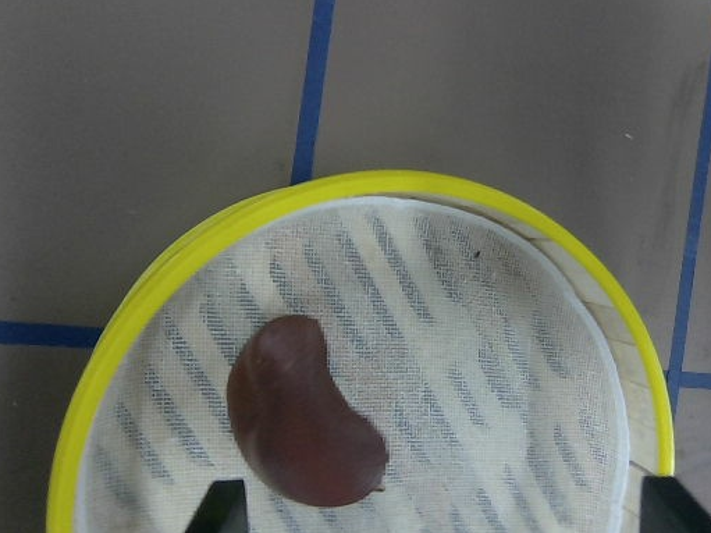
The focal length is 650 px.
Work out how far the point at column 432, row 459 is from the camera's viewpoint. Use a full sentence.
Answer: The point at column 432, row 459 sits 25.8 cm from the camera.
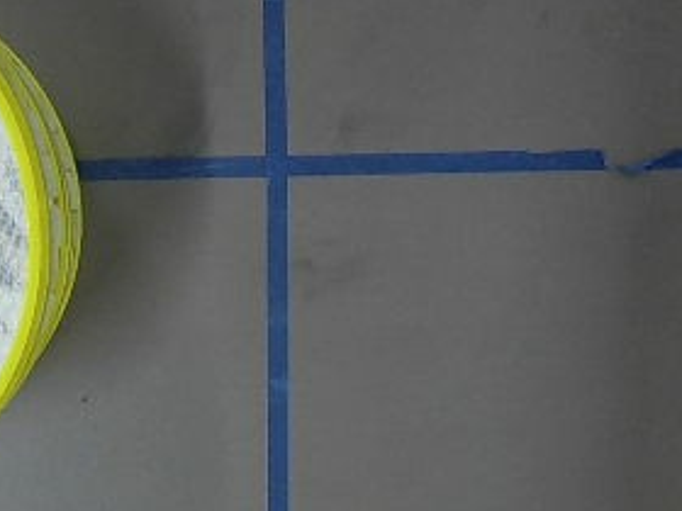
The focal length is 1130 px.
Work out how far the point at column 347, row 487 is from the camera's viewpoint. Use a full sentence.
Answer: The point at column 347, row 487 sits 54.8 cm from the camera.
